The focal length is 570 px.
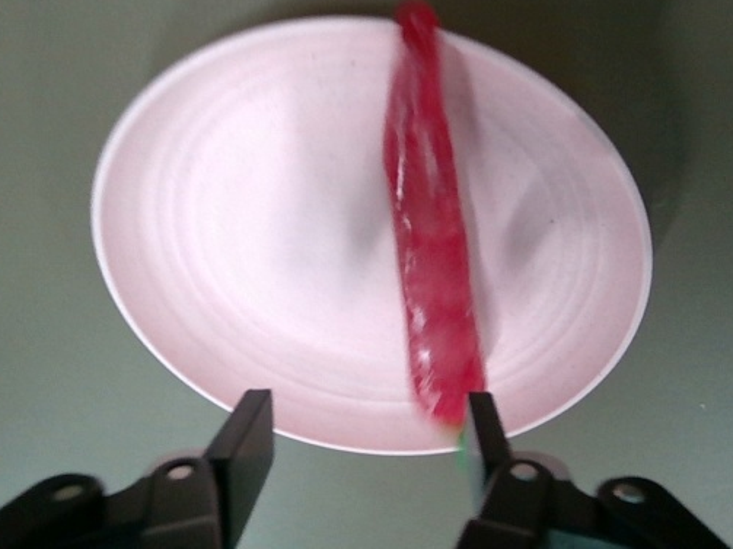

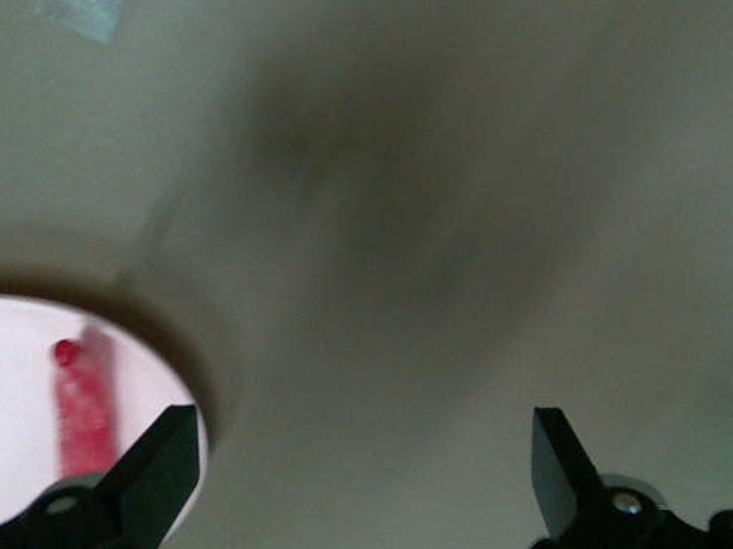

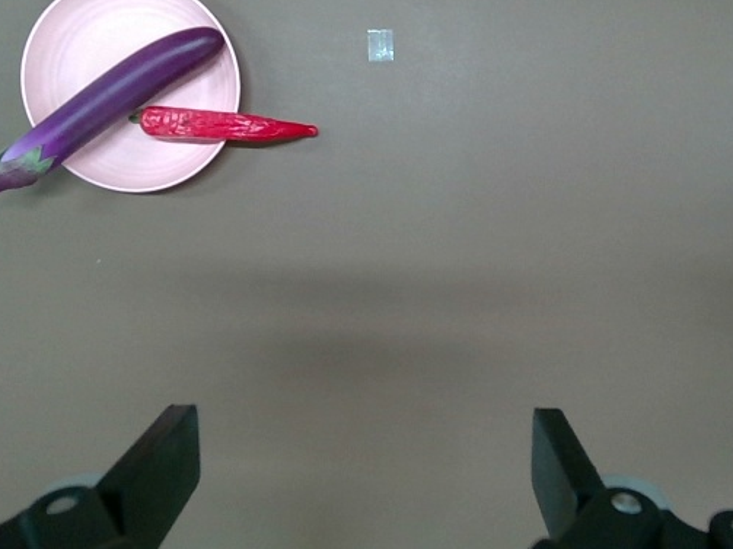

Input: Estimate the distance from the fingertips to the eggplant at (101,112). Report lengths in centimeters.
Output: 44.7
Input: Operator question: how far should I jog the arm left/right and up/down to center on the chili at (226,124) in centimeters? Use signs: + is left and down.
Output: 15.2, -10.5
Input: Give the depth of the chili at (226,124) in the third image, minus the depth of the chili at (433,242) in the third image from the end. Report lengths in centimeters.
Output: 32.4
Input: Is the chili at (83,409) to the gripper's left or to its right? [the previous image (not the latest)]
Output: left
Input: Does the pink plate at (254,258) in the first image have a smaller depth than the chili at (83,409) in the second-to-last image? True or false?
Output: true
